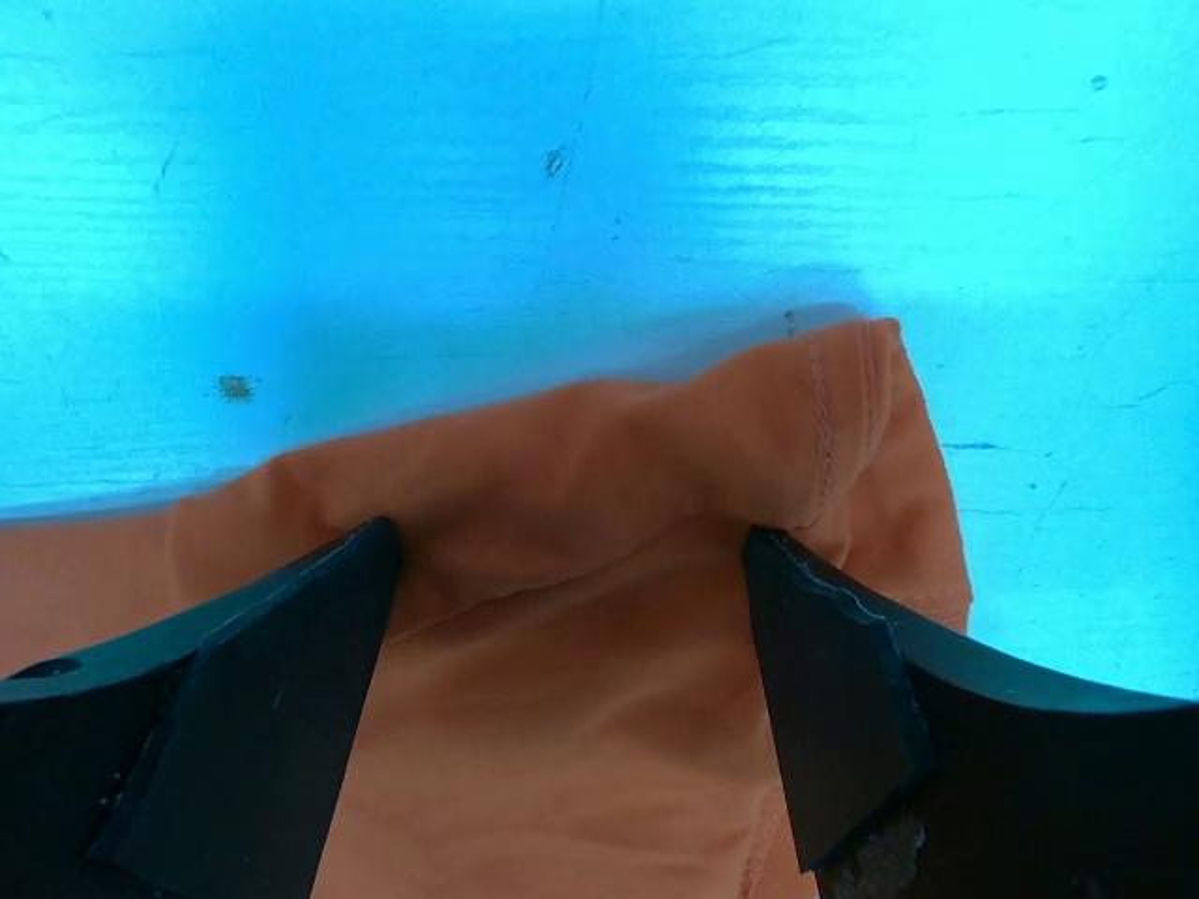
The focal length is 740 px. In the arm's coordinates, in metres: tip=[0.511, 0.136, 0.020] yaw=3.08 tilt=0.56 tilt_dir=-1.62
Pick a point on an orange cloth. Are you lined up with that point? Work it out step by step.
Orange cloth: at (564, 744)
Going straight down, the gripper lands at: (569, 542)
Error right in the picture ≈ -0.001 m
Error up in the picture ≈ -0.046 m
Picture right, in the arm's axes = (cos(yaw), sin(yaw)) = (cos(3.08), sin(3.08)) = (-0.998, 0.062)
Picture up, in the arm's axes = (-sin(yaw), cos(yaw)) = (-0.062, -0.998)
Move = error right × picture right + error up × picture up = -0.001 × (-0.998, 0.062) + (-0.046) × (-0.062, -0.998) = (0.004, 0.046) m
Target = tip + move = (0.511, 0.136) + (0.004, 0.046) = (0.515, 0.182) m
Length of the move = √(0.004² + 0.046²) = 0.046 m
Lined up (within 0.02 m)? 0.046 ≥ 0.02, so no
